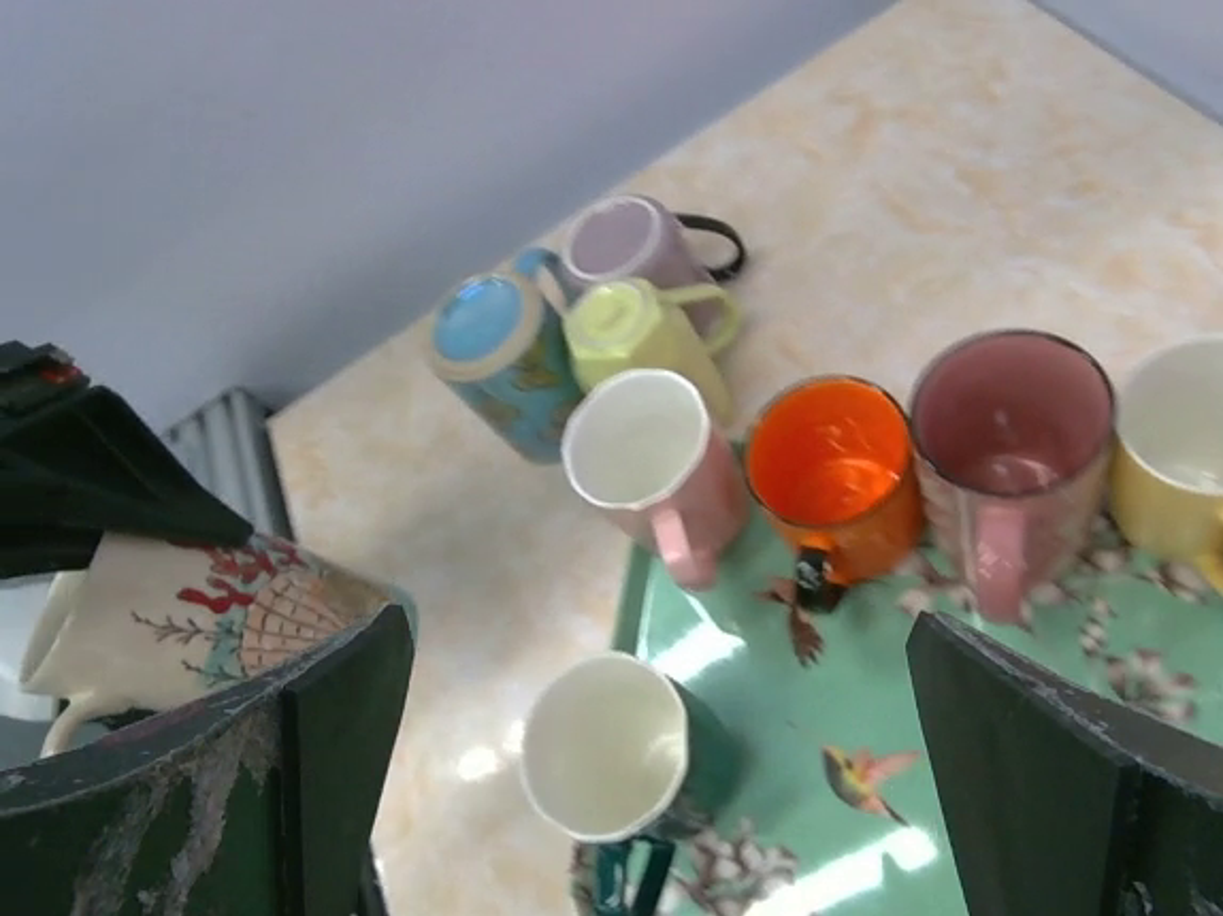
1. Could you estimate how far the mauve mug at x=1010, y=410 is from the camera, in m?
0.400 m.
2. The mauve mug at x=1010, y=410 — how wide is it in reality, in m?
0.077 m.
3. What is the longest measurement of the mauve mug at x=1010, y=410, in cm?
13.3 cm.
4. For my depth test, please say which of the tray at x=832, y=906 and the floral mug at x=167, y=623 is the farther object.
The tray.
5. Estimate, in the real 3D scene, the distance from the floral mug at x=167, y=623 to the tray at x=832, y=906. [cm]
33.0 cm.
